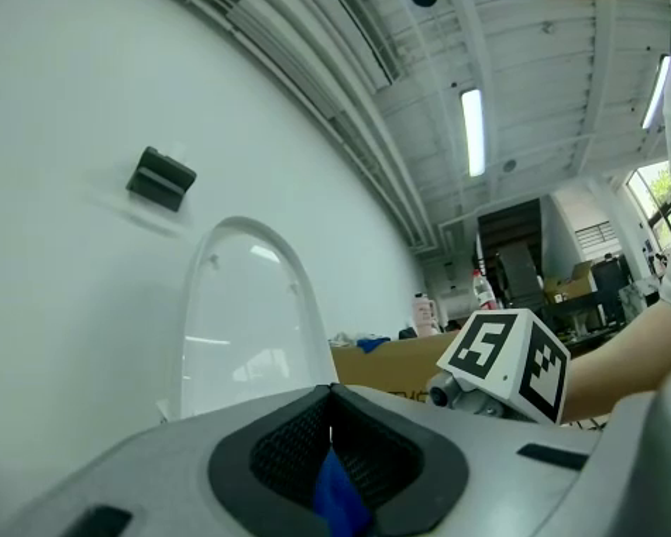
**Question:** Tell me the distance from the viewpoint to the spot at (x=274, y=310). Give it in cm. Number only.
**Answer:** 53.0

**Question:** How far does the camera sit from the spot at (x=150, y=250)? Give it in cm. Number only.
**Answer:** 45.0

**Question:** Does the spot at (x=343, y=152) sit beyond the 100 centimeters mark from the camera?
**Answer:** Yes

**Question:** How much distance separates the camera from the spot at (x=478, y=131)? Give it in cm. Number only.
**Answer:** 180.0

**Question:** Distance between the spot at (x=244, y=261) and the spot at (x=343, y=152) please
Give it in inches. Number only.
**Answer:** 82.3

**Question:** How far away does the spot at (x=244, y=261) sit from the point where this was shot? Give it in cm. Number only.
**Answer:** 51.9

